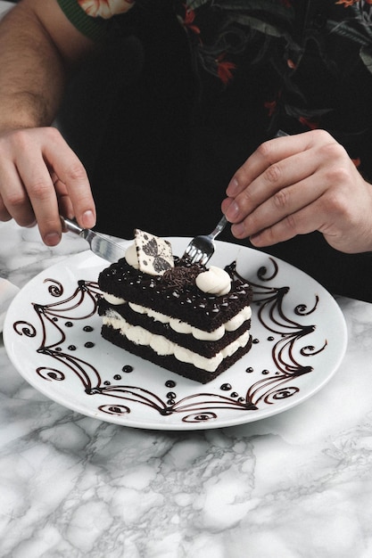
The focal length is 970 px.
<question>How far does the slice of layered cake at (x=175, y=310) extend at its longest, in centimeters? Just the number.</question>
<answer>13.1</answer>
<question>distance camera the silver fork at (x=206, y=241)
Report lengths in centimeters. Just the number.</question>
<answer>85.7</answer>
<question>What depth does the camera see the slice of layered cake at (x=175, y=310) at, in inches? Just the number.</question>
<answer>29.6</answer>
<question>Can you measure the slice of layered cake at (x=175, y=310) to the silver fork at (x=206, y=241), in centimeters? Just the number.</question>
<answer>12.1</answer>
